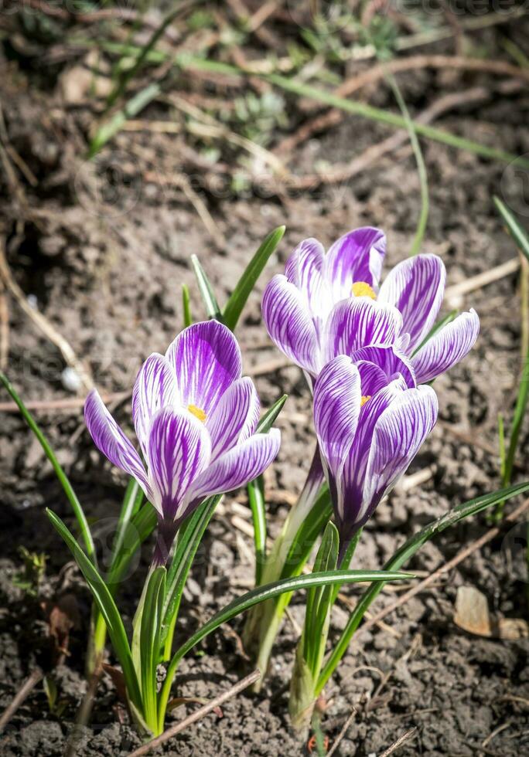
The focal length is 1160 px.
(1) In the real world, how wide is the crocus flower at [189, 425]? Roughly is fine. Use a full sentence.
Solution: The crocus flower at [189, 425] is approximately 5 centimetres in width.
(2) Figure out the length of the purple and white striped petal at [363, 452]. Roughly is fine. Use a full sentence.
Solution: The length of the purple and white striped petal at [363, 452] is about 4 centimetres.
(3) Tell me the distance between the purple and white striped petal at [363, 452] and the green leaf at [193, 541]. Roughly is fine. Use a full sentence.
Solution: The straight-line distance between the purple and white striped petal at [363, 452] and the green leaf at [193, 541] is 6 centimetres.
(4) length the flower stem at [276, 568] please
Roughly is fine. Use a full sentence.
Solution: The overall length of the flower stem at [276, 568] works out to 7 centimetres.
